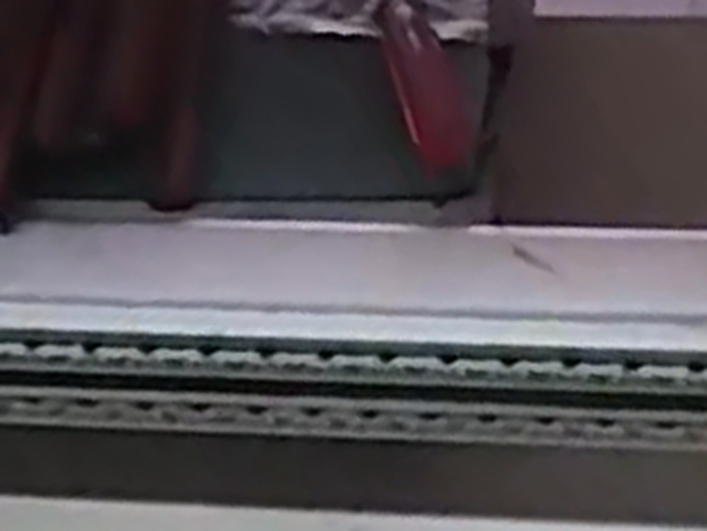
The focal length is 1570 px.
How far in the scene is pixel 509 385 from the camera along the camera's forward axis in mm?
496

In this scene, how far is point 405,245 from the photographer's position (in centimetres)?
51.6

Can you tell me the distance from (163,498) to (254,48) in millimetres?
173

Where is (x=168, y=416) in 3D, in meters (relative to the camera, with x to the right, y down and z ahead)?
(-0.061, 0.050, 0.535)

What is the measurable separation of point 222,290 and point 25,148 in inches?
4.07

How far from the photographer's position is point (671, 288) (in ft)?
1.596

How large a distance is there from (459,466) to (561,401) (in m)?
0.085

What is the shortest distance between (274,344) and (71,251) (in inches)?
3.07

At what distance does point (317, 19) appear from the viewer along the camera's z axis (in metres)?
0.598

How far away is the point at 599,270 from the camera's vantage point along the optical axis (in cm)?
49.4

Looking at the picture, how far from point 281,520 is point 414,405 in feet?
0.333

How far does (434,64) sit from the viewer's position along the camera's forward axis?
1.847 feet

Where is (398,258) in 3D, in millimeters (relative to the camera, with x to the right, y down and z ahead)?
(15, -2, 513)

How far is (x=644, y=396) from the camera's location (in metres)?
0.488

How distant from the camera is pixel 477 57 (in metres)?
0.576

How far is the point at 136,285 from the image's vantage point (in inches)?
20.22

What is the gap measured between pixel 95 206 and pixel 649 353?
0.654 ft

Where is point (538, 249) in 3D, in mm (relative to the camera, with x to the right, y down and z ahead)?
(59, -5, 501)
